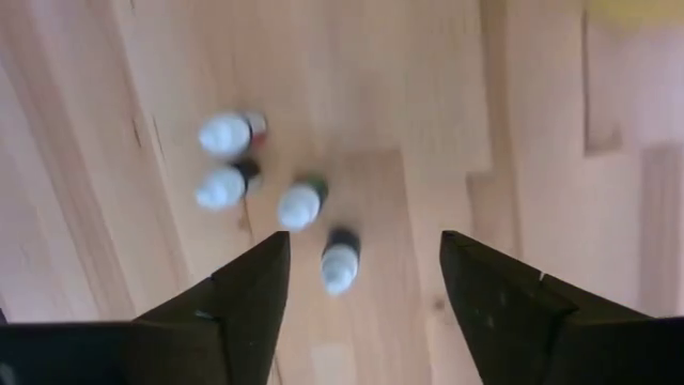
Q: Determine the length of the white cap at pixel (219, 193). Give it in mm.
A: 24 mm end to end.
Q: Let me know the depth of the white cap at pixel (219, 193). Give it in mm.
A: The white cap at pixel (219, 193) sits about 148 mm away.
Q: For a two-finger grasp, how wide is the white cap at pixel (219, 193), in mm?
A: roughly 16 mm
